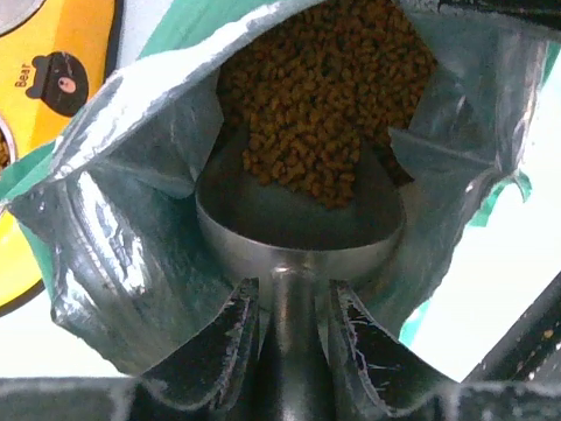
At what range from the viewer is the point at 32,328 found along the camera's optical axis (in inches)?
15.14

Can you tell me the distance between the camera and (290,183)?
18.8 centimetres

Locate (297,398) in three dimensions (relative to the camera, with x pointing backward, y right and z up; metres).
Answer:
(-0.098, 0.004, -0.037)

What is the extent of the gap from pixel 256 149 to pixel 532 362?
311mm

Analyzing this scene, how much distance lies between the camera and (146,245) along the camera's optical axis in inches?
6.13

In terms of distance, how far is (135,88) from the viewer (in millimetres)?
100

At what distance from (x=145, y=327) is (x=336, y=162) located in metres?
0.09

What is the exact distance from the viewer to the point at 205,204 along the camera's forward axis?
16.8 centimetres

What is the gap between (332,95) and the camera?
19.2 centimetres

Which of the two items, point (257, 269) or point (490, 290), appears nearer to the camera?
point (257, 269)

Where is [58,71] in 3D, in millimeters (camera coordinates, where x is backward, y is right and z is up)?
(-398, -170, 107)

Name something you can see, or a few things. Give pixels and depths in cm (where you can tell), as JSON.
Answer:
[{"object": "grey metal scoop", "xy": [297, 227]}, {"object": "yellow plastic double feeder", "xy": [58, 88], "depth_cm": 39.6}]

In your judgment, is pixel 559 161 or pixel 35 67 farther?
pixel 559 161

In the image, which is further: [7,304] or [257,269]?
[7,304]

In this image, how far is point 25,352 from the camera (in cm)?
38.0

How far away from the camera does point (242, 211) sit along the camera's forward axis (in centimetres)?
17.3

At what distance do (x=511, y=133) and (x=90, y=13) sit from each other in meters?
0.40

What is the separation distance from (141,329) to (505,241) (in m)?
0.34
